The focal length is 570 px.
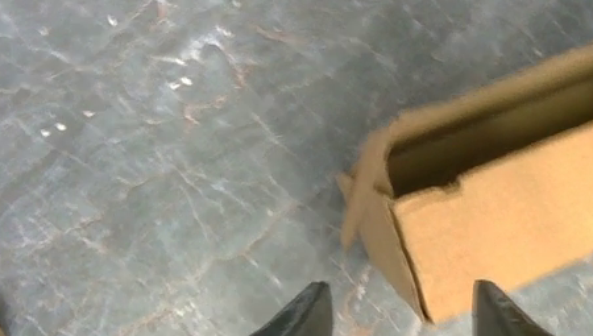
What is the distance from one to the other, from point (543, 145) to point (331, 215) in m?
0.122

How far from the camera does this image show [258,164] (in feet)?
0.966

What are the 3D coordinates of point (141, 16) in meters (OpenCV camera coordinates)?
(-0.072, -0.072, 0.300)

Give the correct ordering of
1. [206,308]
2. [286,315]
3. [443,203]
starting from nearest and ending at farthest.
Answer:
1. [286,315]
2. [443,203]
3. [206,308]

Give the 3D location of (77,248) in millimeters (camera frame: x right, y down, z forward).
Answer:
(-101, 39, 289)

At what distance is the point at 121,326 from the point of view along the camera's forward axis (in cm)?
28.6

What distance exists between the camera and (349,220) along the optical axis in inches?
10.79

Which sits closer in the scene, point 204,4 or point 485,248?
point 485,248

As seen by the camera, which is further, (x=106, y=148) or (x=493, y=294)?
(x=106, y=148)

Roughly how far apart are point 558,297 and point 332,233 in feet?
0.426

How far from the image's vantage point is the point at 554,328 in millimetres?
288

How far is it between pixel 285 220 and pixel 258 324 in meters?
0.054

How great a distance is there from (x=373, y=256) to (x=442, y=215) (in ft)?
0.254

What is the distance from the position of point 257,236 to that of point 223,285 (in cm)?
2.9

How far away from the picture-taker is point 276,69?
0.981 ft

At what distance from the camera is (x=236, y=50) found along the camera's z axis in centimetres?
30.0

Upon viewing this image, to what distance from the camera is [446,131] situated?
286 mm

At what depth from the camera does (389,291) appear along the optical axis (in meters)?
0.289

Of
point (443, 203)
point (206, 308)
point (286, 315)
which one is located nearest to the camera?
point (286, 315)

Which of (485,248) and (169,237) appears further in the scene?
(169,237)

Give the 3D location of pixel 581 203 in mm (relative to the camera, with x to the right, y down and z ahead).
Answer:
(109, 13, 203)

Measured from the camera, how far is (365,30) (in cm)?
30.2

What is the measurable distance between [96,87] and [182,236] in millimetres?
81
